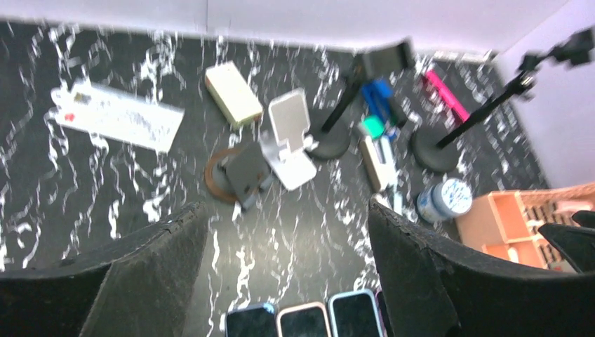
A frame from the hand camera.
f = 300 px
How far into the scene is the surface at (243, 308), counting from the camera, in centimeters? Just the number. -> 43.4
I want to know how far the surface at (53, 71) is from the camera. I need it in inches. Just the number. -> 19.4
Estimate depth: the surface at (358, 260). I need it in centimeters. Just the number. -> 51.0
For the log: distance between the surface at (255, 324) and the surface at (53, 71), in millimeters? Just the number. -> 516
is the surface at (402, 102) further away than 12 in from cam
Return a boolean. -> true
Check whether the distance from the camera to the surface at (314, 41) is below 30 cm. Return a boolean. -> false
